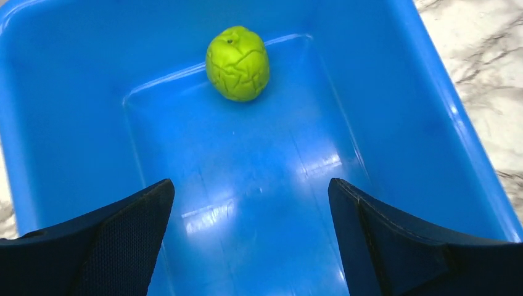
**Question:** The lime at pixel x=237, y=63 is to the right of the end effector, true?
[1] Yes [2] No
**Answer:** 2

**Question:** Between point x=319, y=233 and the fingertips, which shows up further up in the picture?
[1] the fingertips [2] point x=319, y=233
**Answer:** 1

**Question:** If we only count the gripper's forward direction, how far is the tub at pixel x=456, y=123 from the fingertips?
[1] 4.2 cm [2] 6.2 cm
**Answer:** 1

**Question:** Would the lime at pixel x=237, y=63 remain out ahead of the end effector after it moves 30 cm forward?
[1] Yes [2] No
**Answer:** 2

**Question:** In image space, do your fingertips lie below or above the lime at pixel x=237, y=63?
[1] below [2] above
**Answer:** 1

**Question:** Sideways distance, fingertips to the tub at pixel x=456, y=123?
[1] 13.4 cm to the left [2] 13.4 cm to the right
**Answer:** 2

